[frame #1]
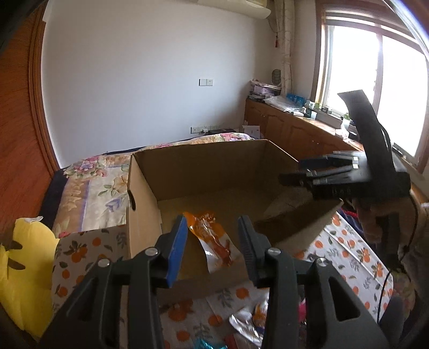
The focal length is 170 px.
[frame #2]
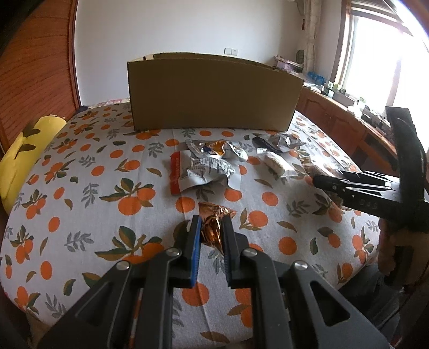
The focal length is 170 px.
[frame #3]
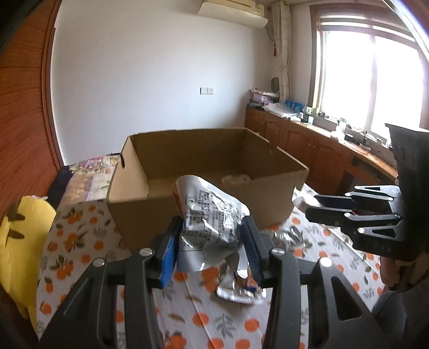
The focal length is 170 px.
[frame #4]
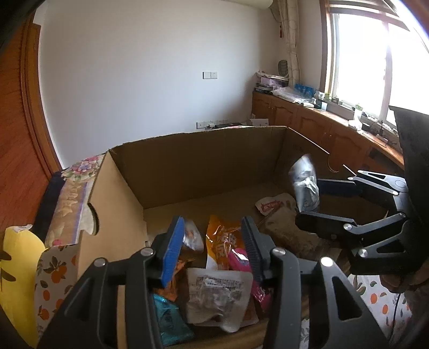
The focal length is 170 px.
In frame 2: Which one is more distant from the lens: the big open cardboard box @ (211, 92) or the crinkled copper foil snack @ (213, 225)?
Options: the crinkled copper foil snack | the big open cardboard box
the big open cardboard box

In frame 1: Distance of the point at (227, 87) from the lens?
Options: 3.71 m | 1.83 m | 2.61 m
1.83 m

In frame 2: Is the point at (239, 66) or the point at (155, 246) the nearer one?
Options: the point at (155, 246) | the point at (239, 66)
the point at (155, 246)

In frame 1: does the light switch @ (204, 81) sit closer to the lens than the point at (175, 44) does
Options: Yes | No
No

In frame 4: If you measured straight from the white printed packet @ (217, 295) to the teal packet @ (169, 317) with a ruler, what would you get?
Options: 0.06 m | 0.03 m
0.06 m

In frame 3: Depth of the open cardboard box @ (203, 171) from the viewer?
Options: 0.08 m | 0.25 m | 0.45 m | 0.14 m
0.45 m

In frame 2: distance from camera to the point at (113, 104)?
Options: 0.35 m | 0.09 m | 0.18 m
0.35 m

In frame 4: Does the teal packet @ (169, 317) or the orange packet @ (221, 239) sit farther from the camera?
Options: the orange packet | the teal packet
the orange packet

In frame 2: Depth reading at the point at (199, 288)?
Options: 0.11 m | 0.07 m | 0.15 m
0.11 m

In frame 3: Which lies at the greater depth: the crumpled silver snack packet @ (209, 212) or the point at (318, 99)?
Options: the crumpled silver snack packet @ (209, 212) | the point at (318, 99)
the point at (318, 99)

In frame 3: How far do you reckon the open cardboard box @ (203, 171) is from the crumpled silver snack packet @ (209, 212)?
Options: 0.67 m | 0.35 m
0.35 m

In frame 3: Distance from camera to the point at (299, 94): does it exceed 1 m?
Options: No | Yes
Yes

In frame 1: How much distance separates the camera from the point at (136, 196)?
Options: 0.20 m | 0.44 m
0.20 m

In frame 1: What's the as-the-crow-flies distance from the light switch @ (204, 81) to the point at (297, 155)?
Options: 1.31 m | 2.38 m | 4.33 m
1.31 m

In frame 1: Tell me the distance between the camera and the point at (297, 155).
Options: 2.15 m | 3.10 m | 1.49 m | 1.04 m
1.49 m

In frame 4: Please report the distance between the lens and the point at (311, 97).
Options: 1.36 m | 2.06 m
1.36 m

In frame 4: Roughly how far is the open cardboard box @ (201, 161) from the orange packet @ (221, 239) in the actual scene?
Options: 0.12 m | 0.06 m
0.12 m

